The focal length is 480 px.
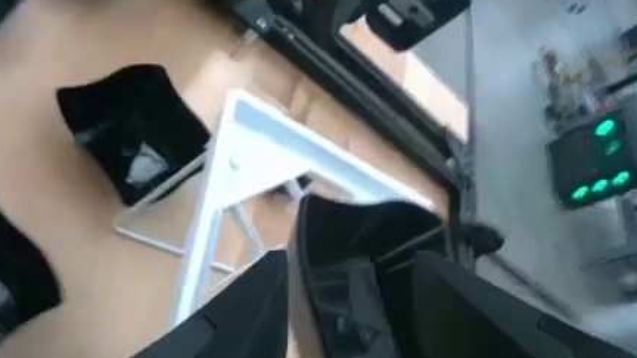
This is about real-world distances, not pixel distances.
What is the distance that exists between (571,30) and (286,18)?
4958mm

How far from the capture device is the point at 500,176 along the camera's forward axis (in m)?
2.844

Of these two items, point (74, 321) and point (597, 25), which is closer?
point (74, 321)

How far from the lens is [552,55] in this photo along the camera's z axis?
14.284ft

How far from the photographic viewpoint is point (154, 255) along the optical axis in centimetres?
31.9

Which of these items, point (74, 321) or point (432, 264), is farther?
point (74, 321)

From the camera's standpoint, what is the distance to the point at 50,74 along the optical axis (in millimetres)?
320

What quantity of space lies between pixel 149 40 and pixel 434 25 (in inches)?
8.97

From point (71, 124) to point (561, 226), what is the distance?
3.357m

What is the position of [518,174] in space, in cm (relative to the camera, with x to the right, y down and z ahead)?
(123.9, -2.5, 302.9)

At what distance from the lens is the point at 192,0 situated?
0.440 m

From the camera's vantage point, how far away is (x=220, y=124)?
7.97 inches

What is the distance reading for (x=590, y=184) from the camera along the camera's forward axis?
316.7cm

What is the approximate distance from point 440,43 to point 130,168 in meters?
2.927

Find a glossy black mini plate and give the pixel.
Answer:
(342, 251)

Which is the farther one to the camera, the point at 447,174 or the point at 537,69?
the point at 537,69

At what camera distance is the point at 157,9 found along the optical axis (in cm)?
40.7

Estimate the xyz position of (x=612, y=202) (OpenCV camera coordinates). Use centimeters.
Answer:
(226.3, 18.5, 375.9)
